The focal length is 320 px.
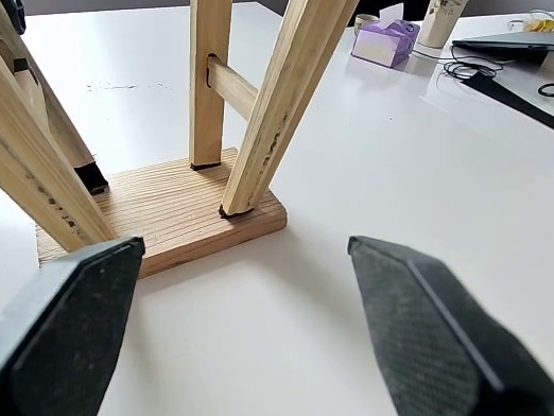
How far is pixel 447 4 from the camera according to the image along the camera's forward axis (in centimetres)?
74.9

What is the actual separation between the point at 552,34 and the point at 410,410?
102.2 cm

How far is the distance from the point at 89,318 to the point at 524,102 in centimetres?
77.8

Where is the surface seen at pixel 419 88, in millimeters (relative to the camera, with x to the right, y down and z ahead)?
(268, -224, 639)

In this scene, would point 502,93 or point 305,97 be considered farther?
point 502,93

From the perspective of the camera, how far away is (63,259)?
0.232 ft

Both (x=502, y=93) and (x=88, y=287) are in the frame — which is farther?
(x=502, y=93)

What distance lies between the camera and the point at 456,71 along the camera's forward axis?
27.88 inches

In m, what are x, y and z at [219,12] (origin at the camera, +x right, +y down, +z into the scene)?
(-0.047, -0.159, 0.270)

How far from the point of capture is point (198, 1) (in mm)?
260

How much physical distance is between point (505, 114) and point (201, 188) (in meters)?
0.560

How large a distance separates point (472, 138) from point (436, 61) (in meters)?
0.316

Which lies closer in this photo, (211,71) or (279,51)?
(279,51)

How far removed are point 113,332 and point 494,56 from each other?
0.957 metres

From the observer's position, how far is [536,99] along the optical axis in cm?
64.4

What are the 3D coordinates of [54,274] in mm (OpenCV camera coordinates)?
(-47, 14, 65)

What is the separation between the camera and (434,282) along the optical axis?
67 millimetres

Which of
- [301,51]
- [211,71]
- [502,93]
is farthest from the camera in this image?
[502,93]

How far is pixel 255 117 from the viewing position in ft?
0.753

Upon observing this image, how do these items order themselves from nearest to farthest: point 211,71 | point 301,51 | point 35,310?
1. point 35,310
2. point 301,51
3. point 211,71

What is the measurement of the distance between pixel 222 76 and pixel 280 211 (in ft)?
0.426

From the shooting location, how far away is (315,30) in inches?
7.46

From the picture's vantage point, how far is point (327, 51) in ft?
0.662
